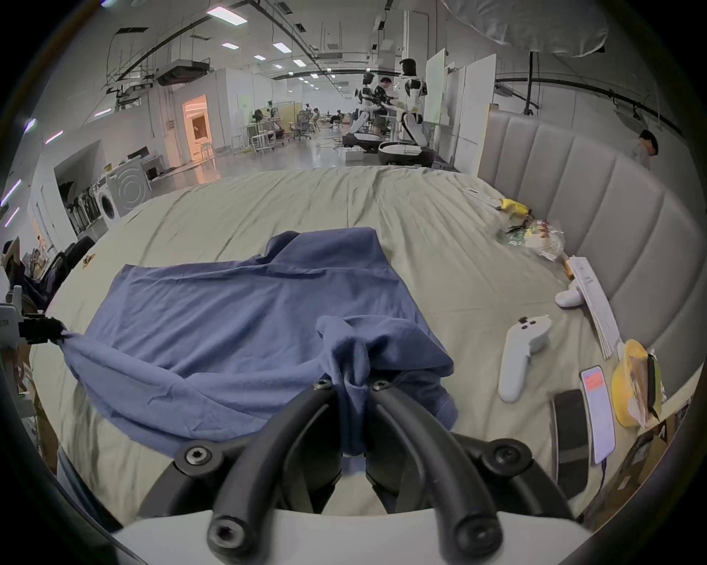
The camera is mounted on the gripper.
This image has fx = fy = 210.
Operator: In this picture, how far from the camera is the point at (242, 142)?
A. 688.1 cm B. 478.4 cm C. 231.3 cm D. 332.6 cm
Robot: B
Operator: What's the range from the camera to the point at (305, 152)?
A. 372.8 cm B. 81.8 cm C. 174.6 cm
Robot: A
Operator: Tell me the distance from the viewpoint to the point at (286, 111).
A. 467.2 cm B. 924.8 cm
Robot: A
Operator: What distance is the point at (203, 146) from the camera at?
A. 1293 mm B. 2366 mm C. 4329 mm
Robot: C
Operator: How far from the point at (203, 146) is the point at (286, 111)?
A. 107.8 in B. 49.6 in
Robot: A
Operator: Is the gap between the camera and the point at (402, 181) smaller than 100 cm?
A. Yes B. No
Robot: A
